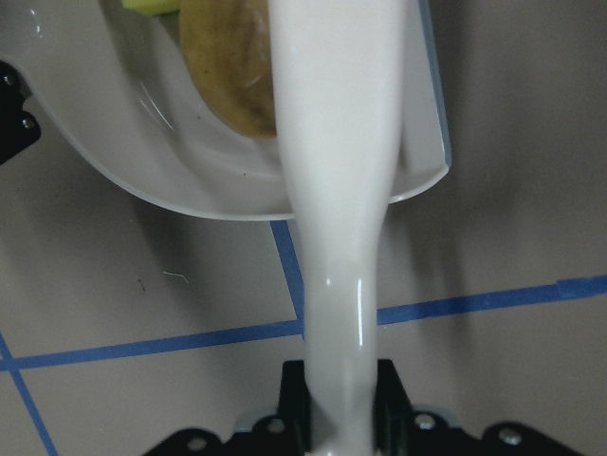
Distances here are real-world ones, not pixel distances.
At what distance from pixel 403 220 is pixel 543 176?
0.228ft

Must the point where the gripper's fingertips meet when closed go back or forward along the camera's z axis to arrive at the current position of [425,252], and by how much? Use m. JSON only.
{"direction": "forward", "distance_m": 0.074}

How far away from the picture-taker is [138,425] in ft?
1.038

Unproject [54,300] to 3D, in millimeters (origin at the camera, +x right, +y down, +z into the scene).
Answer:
(-170, 48, 299)

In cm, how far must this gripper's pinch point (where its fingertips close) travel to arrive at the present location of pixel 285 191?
9.6

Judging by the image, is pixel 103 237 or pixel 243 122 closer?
pixel 243 122

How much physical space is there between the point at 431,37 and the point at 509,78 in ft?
0.133

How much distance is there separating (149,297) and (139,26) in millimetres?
159

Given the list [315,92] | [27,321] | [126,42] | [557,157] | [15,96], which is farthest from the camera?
[27,321]

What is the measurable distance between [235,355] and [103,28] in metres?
0.200

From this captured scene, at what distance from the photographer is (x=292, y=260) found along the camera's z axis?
0.252 metres

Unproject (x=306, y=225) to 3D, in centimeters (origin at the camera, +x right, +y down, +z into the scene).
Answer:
(0.1, -0.1, 13.7)

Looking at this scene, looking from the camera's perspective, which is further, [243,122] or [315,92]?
[243,122]

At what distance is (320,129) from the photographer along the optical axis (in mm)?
131

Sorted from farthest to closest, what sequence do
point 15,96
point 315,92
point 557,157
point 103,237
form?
point 103,237 → point 557,157 → point 15,96 → point 315,92

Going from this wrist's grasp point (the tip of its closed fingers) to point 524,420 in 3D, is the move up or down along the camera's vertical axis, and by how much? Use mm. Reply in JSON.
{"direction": "down", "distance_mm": 51}

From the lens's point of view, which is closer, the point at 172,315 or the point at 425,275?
the point at 425,275

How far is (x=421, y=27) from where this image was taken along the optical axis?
203 millimetres

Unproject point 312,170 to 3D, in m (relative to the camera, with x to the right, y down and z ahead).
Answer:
(0.002, -0.018, 0.133)

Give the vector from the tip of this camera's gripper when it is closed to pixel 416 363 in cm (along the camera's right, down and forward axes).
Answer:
(5.3, 1.9, 9.4)

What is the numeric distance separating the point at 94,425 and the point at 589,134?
366 mm

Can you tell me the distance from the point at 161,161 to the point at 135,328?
126mm

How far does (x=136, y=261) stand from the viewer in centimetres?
27.6

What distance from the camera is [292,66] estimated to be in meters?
0.130

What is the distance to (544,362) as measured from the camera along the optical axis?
23.8 centimetres

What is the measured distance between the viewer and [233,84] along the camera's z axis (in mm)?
203

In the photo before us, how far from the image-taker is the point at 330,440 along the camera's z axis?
0.446 feet
